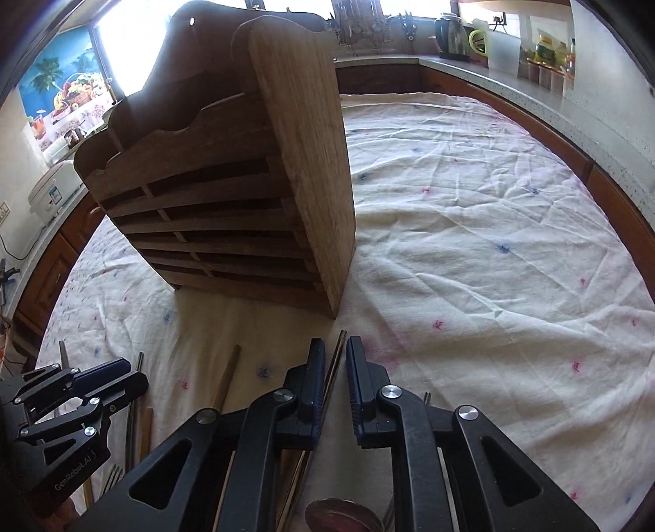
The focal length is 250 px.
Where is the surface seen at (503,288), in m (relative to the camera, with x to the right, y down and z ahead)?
(0.103, 0.005, 0.127)

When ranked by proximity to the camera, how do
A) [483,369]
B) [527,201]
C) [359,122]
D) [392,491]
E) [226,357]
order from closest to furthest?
[392,491]
[483,369]
[226,357]
[527,201]
[359,122]

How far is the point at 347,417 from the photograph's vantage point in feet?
0.351

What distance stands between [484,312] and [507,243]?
0.205 feet

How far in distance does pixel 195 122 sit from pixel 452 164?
23.2 centimetres

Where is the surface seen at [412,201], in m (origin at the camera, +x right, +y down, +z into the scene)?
(0.062, -0.062, 0.185)

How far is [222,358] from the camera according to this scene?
0.442ft

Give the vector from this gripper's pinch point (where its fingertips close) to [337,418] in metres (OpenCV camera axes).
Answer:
(0.001, 0.029, -0.022)

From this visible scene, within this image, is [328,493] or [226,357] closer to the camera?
[328,493]

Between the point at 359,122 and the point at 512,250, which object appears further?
the point at 359,122

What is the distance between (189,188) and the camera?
3.21 inches

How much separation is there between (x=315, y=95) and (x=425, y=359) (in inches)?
4.93

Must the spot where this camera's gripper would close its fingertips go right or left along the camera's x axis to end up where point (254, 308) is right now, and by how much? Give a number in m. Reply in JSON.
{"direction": "left", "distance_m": 0.050}

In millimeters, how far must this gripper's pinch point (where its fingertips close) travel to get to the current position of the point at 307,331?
19

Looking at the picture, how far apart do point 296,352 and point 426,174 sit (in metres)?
0.188

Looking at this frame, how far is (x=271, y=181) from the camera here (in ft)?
0.236

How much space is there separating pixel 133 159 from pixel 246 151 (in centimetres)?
5.9

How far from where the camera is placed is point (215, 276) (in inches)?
5.42

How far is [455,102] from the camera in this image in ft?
1.019

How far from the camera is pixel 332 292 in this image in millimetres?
127

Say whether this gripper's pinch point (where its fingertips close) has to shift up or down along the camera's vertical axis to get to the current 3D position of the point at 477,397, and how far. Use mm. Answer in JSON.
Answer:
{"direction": "down", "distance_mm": 20}

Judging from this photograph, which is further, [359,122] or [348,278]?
[359,122]

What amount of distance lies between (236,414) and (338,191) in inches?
4.05

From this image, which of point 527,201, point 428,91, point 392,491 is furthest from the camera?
point 428,91

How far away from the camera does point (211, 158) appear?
0.221 ft

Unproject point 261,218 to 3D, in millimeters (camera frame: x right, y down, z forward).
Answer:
(-26, -23, 88)

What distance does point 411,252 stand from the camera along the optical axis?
0.513 ft
